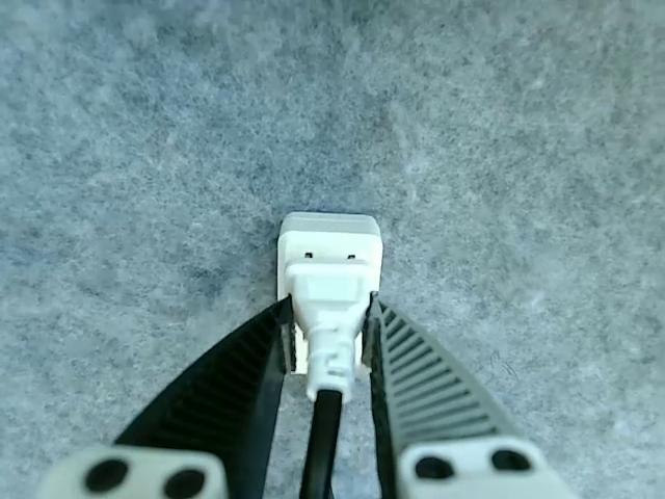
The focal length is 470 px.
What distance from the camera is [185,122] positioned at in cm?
13.6

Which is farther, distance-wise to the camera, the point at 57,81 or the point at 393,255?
the point at 393,255

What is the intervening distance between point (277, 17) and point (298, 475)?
0.554 ft

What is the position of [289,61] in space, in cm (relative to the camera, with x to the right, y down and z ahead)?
(-1.2, -5.3, 13.2)

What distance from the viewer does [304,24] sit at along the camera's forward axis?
0.129 m

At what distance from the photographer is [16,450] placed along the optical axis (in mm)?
179

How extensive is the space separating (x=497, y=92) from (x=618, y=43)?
3.8 centimetres

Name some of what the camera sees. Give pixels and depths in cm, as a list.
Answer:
- white two-prong plug (330, 284): 13.1 cm
- white outlet socket (329, 232): 13.7 cm

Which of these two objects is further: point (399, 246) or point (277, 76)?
point (399, 246)

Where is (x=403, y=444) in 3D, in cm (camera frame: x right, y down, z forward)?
(1.2, 3.3, 8.0)

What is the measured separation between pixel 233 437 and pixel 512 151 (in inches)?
4.56

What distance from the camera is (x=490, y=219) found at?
15.4 centimetres

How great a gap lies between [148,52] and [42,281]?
81 millimetres

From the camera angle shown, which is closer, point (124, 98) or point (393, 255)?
point (124, 98)

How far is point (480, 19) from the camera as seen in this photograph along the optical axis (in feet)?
0.432

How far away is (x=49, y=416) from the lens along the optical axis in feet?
0.570

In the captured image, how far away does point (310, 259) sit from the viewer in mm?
136

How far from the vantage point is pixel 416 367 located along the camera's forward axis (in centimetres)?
10.2
